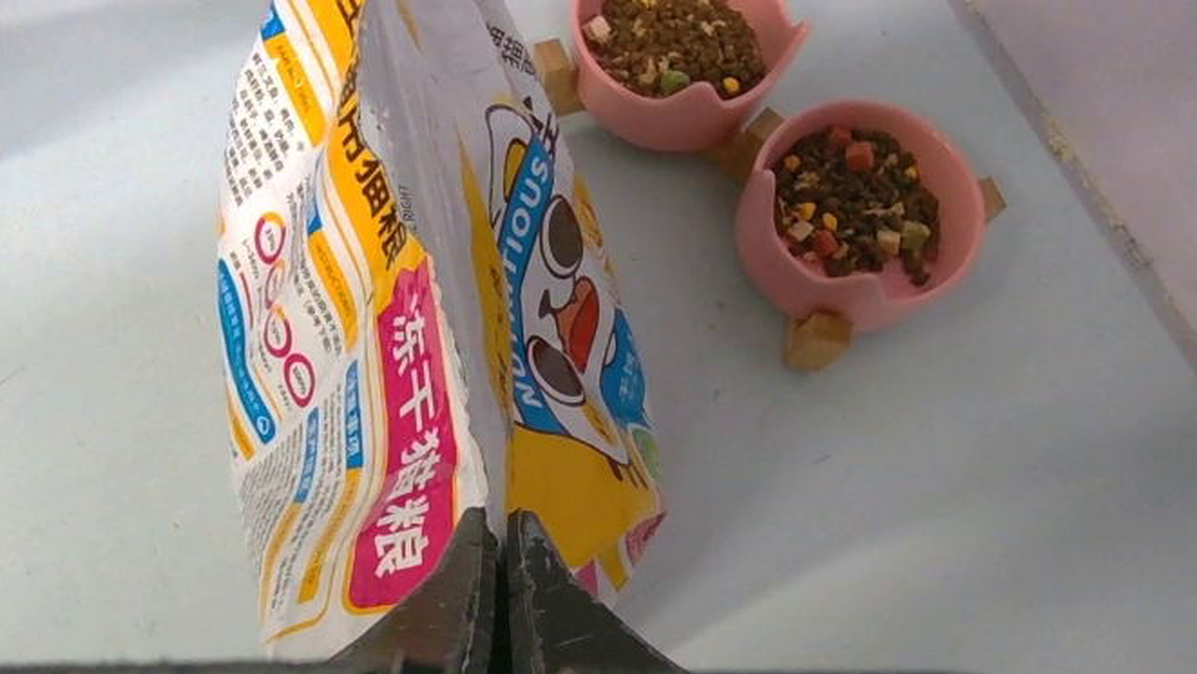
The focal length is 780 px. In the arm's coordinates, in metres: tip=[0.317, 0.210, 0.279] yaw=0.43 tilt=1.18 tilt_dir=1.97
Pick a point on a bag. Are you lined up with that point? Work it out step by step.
Bag: pixel (435, 372)
Spot straight below the gripper: (468, 620)
Gap right in the image ~ -0.015 m
Gap up in the image ~ 0.038 m
Image right, in the arm's axes = (cos(yaw), sin(yaw)) = (cos(0.43), sin(0.43)) = (0.909, 0.417)
Image up, in the arm's axes = (-sin(yaw), cos(yaw)) = (-0.417, 0.909)
Move = gap right * image right + gap up * image up = -0.015 * (0.909, 0.417) + 0.038 * (-0.417, 0.909) = (-0.029, 0.028) m
Goal = tip + move = (0.317, 0.210) + (-0.029, 0.028) = (0.288, 0.238) m
Distance to move = sqrt((-0.029)**2 + 0.028**2) = 0.040 m
Lined up (within 0.02 m)? 0.040 >= 0.02, so no
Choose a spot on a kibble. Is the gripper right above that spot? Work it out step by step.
Kibble: pixel (669, 44)
Spot straight below the gripper: (468, 620)
Gap right in the image ~ 0.111 m
Gap up in the image ~ 0.330 m
Image right, in the arm's axes = (cos(yaw), sin(yaw)) = (cos(0.43), sin(0.43)) = (0.909, 0.417)
Image up, in the arm's axes = (-sin(yaw), cos(yaw)) = (-0.417, 0.909)
Move = gap right * image right + gap up * image up = 0.111 * (0.909, 0.417) + 0.330 * (-0.417, 0.909) = (-0.037, 0.346) m
Goal = tip + move = (0.317, 0.210) + (-0.037, 0.346) = (0.280, 0.556) m
Distance to move = sqrt((-0.037)**2 + 0.346**2) = 0.348 m
Lined up (within 0.02 m)? 0.348 >= 0.02, so no
